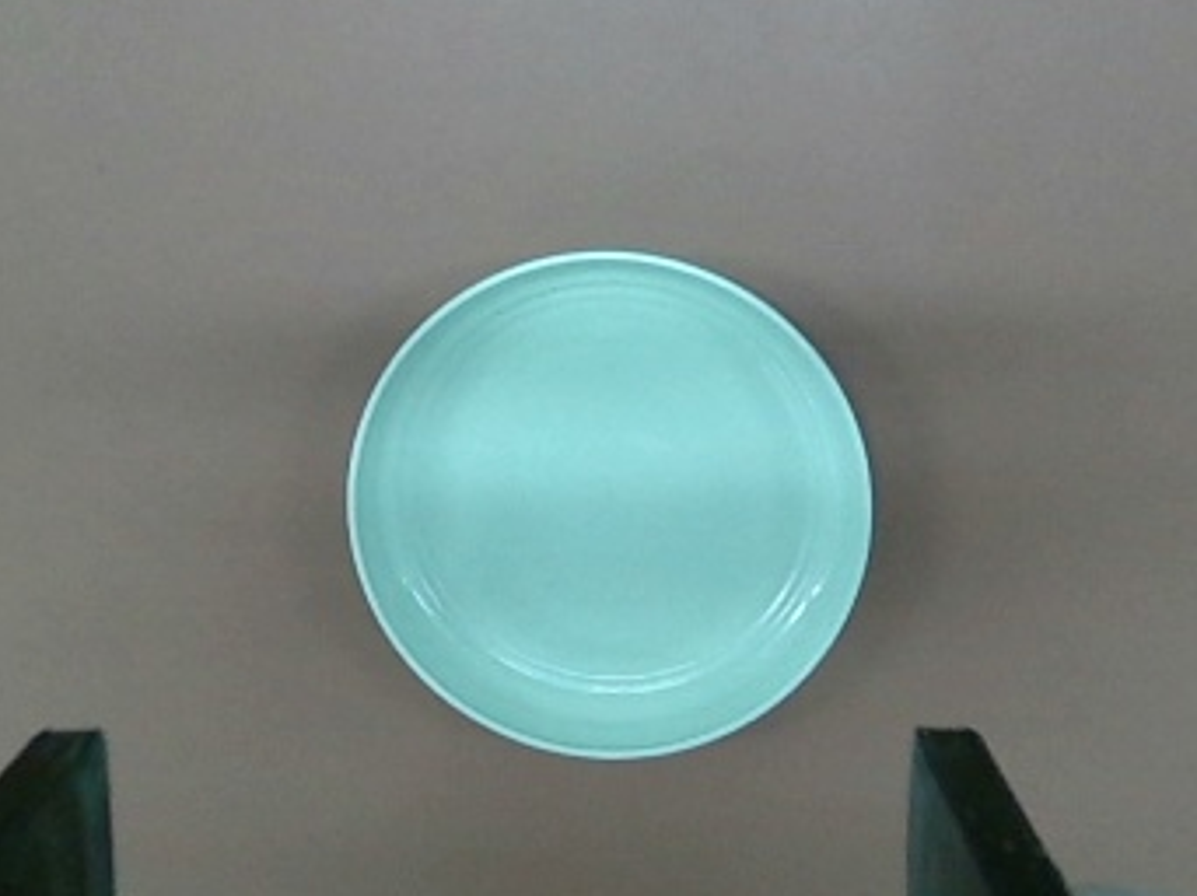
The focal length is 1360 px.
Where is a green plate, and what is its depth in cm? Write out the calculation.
Pixel: (607, 484)
Edges: (351, 505), (869, 505)
Size in pixels = 869 - 351 = 518 px
True size ~ 19.5 cm
Depth = focal length * true size / size in pixels = 1360 * 19.5 / 518 = 51.2 cm
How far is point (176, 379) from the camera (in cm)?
53.6
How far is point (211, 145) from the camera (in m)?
0.523
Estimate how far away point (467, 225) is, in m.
0.522
